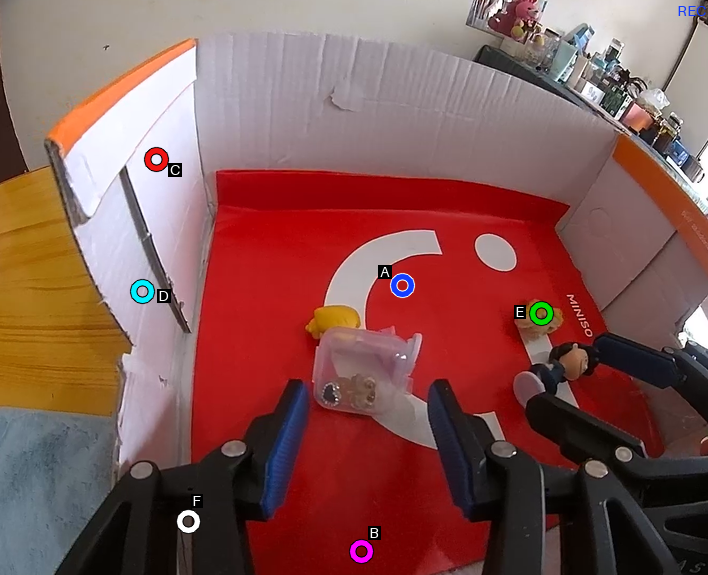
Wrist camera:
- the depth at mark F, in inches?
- ~3.4 in
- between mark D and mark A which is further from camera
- Mark A
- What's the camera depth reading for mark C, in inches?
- ~3.8 in
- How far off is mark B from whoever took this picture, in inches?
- ~3.6 in
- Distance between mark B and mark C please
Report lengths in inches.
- ~6.5 in
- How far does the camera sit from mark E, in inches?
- ~6.3 in
